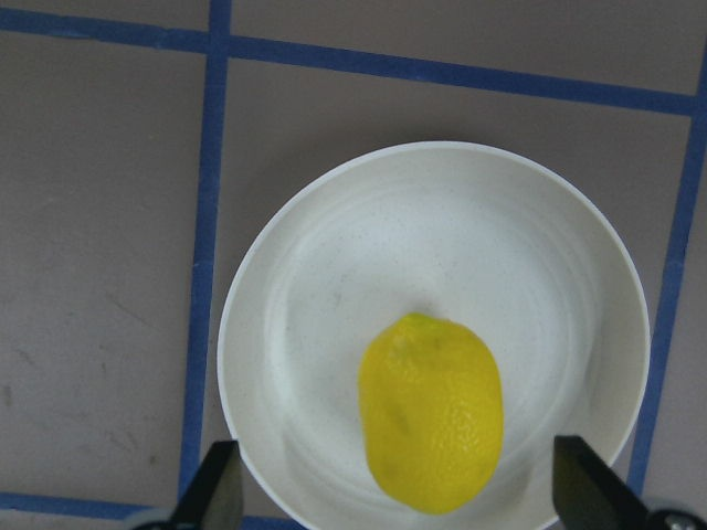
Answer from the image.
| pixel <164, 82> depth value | 24 centimetres |
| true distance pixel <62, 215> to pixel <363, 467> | 19 centimetres |
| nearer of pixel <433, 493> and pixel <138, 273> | Pixel <433, 493> |
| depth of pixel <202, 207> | 25 centimetres |
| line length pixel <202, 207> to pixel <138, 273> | 5 centimetres |
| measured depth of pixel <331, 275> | 25 centimetres |
